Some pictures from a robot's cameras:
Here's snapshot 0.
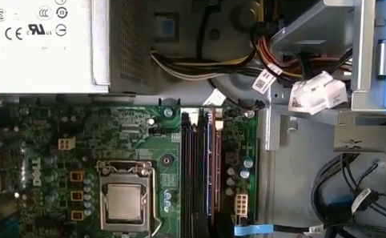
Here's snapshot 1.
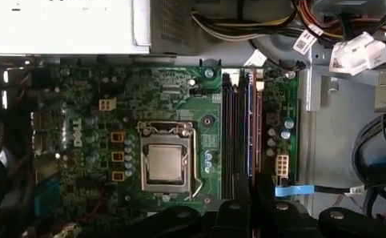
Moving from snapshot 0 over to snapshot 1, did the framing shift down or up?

down

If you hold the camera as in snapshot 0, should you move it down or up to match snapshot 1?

down

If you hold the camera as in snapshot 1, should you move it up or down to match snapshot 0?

up

